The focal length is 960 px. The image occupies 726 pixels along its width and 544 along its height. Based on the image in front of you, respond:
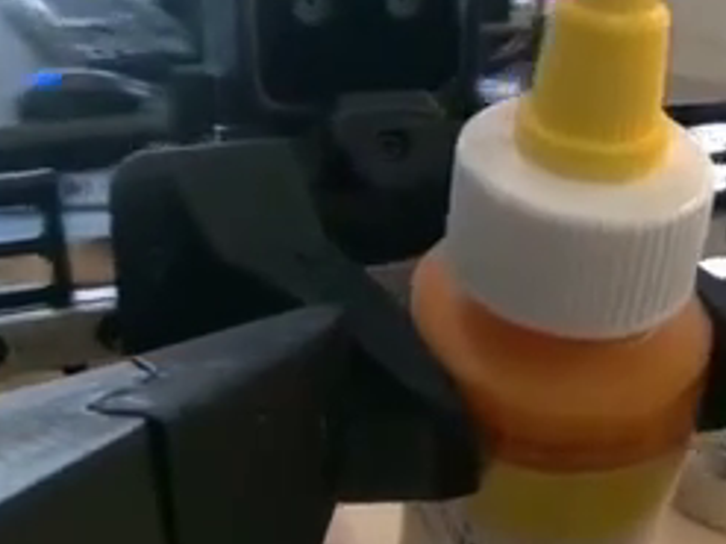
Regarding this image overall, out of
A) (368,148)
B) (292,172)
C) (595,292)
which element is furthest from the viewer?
(368,148)

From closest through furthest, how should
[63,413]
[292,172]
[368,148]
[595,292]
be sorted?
[63,413] → [595,292] → [292,172] → [368,148]

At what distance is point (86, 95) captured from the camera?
980 millimetres

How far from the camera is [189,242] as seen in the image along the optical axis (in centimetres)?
15.3

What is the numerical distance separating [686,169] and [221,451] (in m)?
0.05

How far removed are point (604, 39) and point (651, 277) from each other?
2.4 cm

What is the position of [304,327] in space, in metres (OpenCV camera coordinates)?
(-0.006, 0.005, 0.100)

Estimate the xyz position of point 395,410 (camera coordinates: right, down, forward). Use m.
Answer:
(0.004, 0.015, 0.108)

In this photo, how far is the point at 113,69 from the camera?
1.04 m

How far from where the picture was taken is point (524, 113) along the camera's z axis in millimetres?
97

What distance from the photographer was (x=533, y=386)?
0.322ft

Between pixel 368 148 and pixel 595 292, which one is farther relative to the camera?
pixel 368 148

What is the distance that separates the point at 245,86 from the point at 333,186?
2.9 cm

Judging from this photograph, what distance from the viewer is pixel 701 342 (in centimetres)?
10.1

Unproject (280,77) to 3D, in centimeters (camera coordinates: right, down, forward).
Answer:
(-1.6, -3.9, 19.2)

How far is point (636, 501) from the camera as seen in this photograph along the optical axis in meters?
0.10

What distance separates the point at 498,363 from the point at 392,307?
22 mm

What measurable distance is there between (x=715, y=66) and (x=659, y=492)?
1.072 feet

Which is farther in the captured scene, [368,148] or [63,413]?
[368,148]

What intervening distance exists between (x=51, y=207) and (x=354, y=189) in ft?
0.18

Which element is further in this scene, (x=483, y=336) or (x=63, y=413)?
(x=483, y=336)

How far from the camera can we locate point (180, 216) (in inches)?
6.01

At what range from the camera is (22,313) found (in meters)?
0.17
